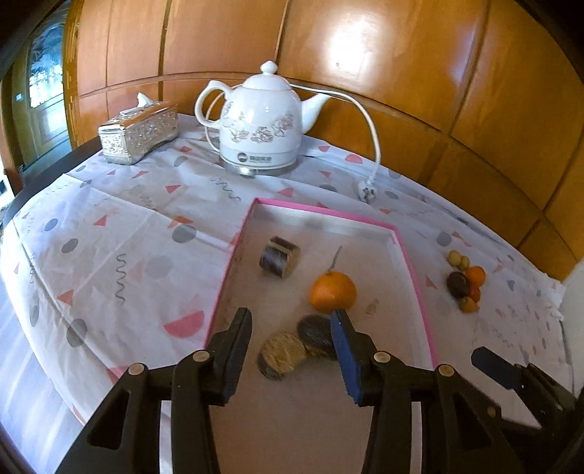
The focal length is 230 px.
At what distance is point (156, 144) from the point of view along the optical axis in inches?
15.45

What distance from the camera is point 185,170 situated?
0.337 meters

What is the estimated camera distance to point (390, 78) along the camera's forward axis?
0.307 m

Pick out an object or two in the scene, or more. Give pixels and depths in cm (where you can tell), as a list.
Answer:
- white kettle (261, 120): 29.5 cm
- dark striped block (279, 256): 20.4 cm
- pink-rimmed tray (412, 270)
- silver tissue box (139, 133): 33.0 cm

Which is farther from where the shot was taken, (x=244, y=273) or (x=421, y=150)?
(x=421, y=150)

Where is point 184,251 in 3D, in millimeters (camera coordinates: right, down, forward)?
(-116, -3, 228)

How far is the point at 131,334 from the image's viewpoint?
0.153m

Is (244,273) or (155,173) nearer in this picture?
(244,273)

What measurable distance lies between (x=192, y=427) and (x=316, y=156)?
47.6cm

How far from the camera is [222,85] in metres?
0.289

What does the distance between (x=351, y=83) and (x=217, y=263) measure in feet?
1.392

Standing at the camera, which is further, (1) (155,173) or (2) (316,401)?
(1) (155,173)

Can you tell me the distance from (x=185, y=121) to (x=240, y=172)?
329 millimetres

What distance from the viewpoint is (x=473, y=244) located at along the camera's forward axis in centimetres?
36.2

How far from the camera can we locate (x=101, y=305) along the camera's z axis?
6.32 inches

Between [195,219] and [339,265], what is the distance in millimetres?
185

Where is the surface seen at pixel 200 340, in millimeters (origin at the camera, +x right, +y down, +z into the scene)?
(-75, 73, 167)

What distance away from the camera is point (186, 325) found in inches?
6.80
